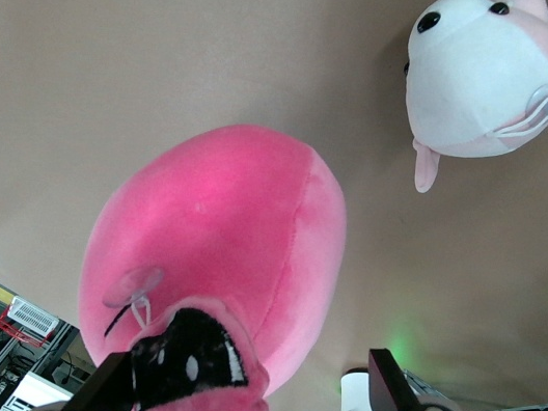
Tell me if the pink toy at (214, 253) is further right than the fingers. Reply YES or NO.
NO
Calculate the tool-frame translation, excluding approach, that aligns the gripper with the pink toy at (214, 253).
0.7 inches left, 1.6 inches up
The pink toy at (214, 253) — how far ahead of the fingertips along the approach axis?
About 0.7 inches
